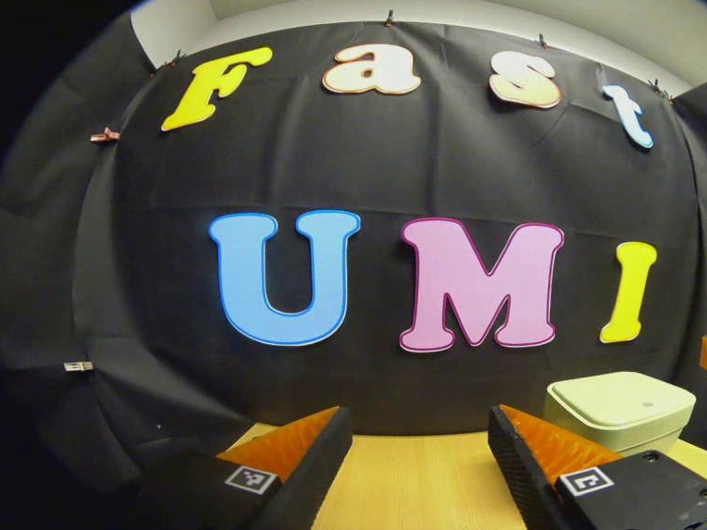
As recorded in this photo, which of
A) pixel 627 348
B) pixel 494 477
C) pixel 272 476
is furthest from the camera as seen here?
pixel 627 348

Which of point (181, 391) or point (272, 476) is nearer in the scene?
point (272, 476)

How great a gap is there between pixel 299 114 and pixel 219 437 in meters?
0.957

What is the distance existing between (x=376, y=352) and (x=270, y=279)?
0.280 m

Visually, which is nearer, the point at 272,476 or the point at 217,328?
the point at 272,476

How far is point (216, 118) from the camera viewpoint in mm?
640

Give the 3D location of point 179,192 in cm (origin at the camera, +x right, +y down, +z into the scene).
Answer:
(-45.2, -20.7, 63.9)

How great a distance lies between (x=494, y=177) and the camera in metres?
0.562

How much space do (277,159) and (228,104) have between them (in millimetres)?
293

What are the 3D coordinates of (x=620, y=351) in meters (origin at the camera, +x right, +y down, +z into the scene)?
(0.675, 0.254, 0.501)

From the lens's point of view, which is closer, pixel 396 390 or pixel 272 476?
pixel 272 476

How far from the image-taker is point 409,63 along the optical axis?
57.7 centimetres

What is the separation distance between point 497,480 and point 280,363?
21.56 inches

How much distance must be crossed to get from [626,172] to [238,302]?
3.396 ft

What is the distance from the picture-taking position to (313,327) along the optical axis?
59.3cm

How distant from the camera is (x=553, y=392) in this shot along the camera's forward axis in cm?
34.6

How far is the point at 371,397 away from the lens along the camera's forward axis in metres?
0.606

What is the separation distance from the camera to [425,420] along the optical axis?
0.596m

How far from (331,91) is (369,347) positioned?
0.676 m

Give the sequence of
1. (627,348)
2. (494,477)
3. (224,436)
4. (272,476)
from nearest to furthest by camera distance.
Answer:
(272,476) → (494,477) → (627,348) → (224,436)

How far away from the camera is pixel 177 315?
0.630 m

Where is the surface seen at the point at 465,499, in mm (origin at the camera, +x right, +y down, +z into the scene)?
(173, 493, 351)

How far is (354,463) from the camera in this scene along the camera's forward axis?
1.703ft
